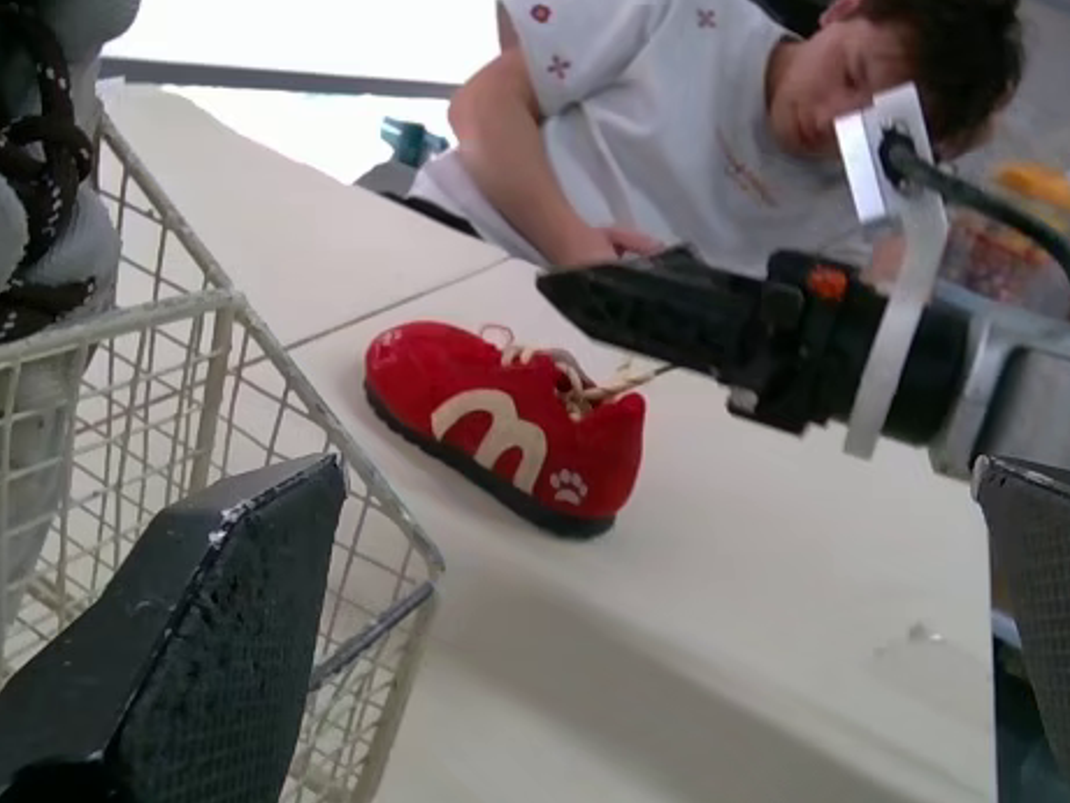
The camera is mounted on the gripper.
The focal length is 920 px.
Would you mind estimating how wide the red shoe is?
~6.6 cm
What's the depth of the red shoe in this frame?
~40.7 cm
